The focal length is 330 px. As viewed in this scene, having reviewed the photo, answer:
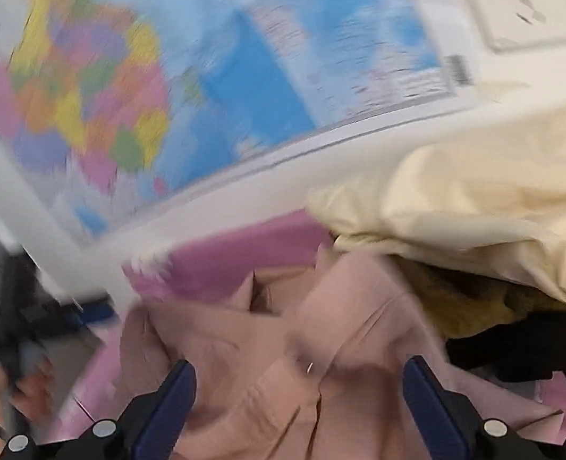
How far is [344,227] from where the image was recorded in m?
0.23

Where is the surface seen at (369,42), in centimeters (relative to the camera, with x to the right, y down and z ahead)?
(7.1, -16.3, 24.1)

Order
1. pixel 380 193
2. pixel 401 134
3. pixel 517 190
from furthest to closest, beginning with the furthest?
pixel 401 134
pixel 380 193
pixel 517 190

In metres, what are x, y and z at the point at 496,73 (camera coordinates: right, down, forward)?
(0.172, -0.137, 0.206)

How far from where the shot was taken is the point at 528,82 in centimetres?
19.5

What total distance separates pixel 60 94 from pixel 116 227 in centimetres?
30.0

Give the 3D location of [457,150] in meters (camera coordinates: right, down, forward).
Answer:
(0.102, -0.050, 0.172)

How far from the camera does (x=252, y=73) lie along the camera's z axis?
0.31 metres

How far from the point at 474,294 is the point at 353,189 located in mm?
103

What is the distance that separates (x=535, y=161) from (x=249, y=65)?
0.27 metres

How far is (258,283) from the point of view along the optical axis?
0.36 m

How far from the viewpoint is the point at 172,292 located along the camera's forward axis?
639 millimetres

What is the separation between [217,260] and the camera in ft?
1.71

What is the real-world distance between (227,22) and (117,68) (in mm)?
177

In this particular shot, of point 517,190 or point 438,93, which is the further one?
point 438,93

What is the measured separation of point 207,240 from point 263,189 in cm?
15.2

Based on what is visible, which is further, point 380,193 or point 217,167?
point 217,167

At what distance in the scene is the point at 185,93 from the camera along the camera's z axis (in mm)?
352

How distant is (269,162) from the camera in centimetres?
38.2

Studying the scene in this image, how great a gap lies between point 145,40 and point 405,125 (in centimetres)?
29.8

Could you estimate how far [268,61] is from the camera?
0.29 m

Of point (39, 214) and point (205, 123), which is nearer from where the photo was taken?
point (205, 123)

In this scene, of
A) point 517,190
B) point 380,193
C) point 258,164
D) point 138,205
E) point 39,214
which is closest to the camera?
point 517,190
